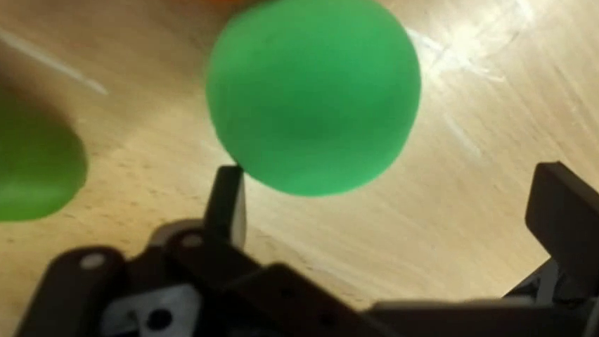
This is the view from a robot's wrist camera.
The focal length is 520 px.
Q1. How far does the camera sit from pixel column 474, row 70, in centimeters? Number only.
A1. 18.7

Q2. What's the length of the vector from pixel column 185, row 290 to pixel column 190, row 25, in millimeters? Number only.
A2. 88

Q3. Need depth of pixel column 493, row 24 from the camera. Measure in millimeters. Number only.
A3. 180

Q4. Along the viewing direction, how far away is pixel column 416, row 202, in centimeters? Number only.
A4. 21.2

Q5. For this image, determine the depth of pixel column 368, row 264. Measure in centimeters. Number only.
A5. 22.5

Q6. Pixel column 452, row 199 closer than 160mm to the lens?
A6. no

